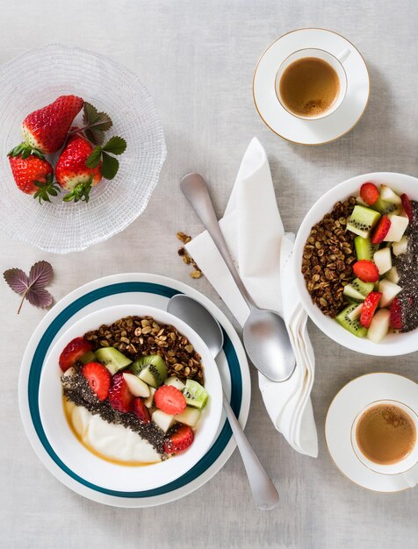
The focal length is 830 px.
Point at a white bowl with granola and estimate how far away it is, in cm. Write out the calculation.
Position in the image: (129, 398)
Endpoints: (127, 305), (133, 491)
Apparent size = √((133 − 127)² + (491 − 305)²) = 186 px
Physical size ≈ 17.4 cm
Depth = focal length × physical size ÷ apparent size = 830 × 17.4 ÷ 186 = 77.6 cm
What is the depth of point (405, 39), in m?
0.810
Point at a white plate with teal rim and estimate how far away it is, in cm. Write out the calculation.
Position in the image: (131, 295)
Endpoints: (68, 295), (201, 485)
Apparent size = √((201 − 68)² + (485 − 295)²) = 232 px
Physical size ≈ 22.3 cm
Depth = focal length × physical size ÷ apparent size = 830 × 22.3 ÷ 232 = 79.8 cm
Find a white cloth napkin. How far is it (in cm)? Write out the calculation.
Position in the image: (265, 288)
Endpoints: (249, 143), (305, 453)
Apparent size = √((305 − 249)² + (453 − 143)²) = 315 px
Physical size ≈ 29.9 cm
Depth = focal length × physical size ÷ apparent size = 830 × 29.9 ÷ 315 = 78.8 cm
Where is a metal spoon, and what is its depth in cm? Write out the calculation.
Position in the image: (242, 443)
Endpoints: (183, 294), (270, 508)
Apparent size = √((270 − 183)² + (508 − 294)²) = 231 px
Physical size ≈ 22.0 cm
Depth = focal length × physical size ÷ apparent size = 830 × 22.0 ÷ 231 = 79.0 cm
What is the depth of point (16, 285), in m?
0.821
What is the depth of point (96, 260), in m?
0.820
